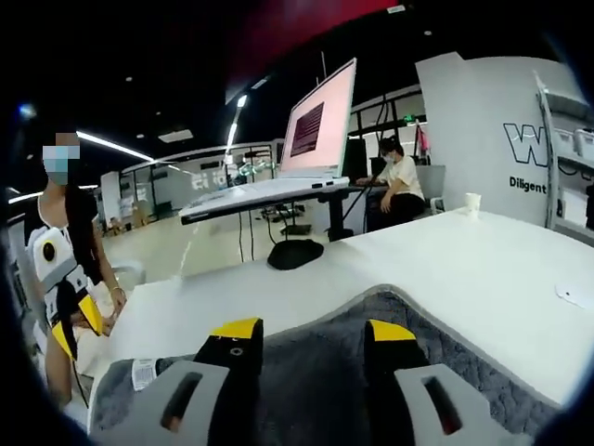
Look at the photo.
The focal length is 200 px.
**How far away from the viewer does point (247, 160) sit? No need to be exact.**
approx. 504 centimetres

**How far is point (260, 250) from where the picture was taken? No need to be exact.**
approx. 257 centimetres

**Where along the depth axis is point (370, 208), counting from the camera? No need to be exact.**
approx. 186 centimetres

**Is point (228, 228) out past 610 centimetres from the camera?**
no

